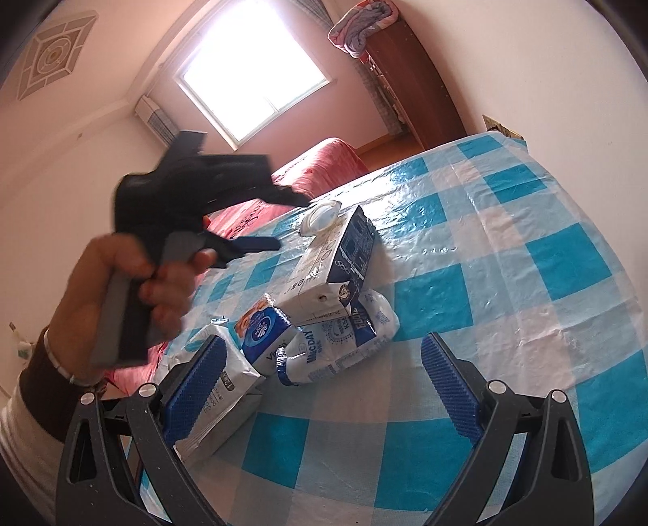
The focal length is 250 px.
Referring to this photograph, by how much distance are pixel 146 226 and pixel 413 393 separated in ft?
0.70

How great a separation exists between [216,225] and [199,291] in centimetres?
155.0

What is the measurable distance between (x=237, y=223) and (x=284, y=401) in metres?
1.16

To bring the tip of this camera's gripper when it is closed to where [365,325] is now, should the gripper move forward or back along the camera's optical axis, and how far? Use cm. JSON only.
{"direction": "forward", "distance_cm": 2.8}

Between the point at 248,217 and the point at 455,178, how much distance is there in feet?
3.40

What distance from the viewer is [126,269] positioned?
4.85 inches

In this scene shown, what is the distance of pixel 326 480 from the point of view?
0.11 m

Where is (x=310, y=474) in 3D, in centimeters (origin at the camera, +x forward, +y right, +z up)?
(12.0, -1.0, -13.3)

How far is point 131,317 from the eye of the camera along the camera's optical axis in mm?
117

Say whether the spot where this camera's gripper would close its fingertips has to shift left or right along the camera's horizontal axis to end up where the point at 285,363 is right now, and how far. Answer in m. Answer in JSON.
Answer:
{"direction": "left", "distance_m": 0.031}

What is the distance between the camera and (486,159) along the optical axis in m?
0.23

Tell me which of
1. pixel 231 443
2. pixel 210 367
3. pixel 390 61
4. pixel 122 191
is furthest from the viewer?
pixel 390 61

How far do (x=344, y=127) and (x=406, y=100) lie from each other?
128.5 centimetres

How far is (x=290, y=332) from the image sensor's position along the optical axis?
0.654ft

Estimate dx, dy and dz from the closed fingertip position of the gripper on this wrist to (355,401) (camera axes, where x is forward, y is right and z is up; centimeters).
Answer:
(1.7, 1.8, -5.1)

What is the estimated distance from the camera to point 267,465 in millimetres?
138

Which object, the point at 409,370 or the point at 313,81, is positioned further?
the point at 313,81

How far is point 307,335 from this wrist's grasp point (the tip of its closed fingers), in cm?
5.9

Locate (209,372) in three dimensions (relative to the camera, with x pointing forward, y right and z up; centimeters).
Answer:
(9.4, -5.1, -4.6)

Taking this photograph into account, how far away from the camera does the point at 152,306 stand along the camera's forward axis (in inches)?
5.13

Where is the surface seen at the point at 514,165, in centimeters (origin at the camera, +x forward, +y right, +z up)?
(19.9, 20.6, 11.3)

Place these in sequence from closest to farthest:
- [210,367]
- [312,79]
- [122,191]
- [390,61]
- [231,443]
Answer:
[210,367] < [122,191] < [231,443] < [390,61] < [312,79]

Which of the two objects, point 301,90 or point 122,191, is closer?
point 122,191

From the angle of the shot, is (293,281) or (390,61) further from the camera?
(390,61)

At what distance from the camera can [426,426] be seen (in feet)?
0.36

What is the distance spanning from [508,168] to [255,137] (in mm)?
2884

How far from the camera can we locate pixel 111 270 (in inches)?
4.71
